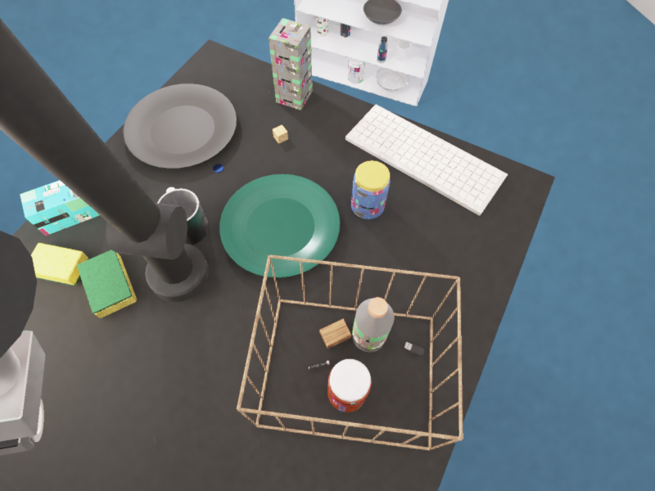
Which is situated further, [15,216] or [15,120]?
[15,216]

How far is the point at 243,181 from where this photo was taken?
3.334 ft

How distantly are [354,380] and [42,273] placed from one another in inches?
24.99

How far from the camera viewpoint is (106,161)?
0.535m

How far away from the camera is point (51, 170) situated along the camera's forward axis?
499 mm

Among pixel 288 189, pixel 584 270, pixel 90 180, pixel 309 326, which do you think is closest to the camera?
pixel 90 180

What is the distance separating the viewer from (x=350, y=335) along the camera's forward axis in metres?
0.833

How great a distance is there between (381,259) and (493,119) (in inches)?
67.61

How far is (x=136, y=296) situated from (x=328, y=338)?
1.275 ft

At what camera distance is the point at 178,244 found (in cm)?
75.3

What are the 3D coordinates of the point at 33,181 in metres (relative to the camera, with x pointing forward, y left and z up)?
(2.109, 1.376, 0.301)

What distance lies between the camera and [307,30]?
97.8 centimetres

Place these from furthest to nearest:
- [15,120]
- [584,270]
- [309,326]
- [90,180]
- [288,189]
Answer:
[584,270] > [288,189] > [309,326] > [90,180] > [15,120]

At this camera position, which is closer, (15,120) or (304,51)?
(15,120)

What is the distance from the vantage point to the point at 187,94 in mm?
1122

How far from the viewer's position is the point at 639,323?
71.38 inches

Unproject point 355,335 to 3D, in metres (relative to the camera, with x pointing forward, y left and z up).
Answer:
(0.802, -0.050, -0.160)

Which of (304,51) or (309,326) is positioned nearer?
(309,326)

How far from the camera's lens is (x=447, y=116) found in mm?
2326

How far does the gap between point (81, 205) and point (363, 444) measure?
2.373ft

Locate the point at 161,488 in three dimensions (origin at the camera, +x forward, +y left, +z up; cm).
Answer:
(73.0, 26.9, -39.4)

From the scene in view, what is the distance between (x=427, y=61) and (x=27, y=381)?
2105 millimetres

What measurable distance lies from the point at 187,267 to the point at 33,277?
528 millimetres
